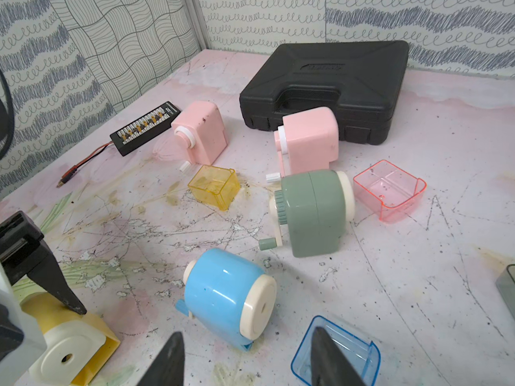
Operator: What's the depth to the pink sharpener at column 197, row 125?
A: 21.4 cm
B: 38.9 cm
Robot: B
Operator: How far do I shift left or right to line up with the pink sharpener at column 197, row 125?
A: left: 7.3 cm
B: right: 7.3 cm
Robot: A
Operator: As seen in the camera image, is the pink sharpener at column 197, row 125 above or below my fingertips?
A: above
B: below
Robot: A
